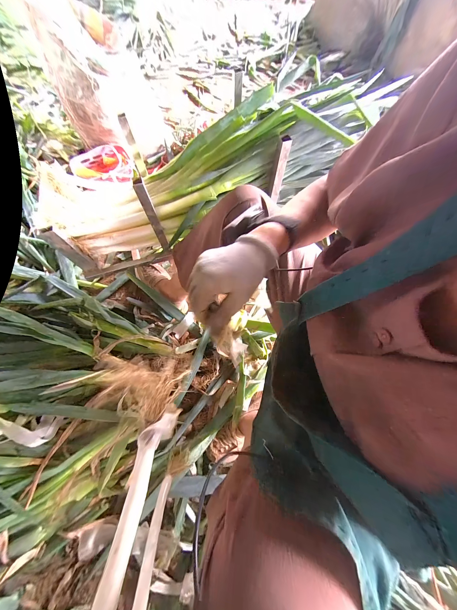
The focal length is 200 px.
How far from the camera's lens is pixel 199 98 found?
1.393 metres

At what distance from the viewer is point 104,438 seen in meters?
0.572

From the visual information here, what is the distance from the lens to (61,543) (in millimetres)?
521

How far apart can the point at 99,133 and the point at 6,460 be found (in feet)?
4.101

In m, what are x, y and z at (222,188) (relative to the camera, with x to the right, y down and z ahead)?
(-0.018, -0.319, 0.539)

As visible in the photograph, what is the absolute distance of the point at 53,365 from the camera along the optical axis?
0.657 metres

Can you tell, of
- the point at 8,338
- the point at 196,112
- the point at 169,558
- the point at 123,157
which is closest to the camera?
the point at 169,558

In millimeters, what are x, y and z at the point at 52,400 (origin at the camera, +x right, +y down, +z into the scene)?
(-538, 291, 604)

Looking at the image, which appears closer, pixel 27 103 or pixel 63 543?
pixel 63 543

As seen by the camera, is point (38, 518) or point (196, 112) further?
point (196, 112)

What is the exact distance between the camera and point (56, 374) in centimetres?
61.8

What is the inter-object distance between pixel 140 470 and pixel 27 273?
0.948 m

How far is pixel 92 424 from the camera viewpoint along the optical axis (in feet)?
1.937

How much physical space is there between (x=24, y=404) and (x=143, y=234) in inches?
24.48

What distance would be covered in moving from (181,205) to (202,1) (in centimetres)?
241.1

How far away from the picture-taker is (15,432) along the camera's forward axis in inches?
21.42

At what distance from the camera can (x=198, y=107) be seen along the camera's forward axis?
4.390 ft

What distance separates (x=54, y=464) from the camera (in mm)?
530

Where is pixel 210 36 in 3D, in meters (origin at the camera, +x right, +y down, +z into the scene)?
(-0.143, -2.139, 1.575)

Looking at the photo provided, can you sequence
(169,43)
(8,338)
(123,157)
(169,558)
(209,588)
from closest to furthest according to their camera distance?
(209,588), (169,558), (8,338), (123,157), (169,43)

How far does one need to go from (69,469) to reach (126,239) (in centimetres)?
66.5

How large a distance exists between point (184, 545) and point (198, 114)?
2.065 m
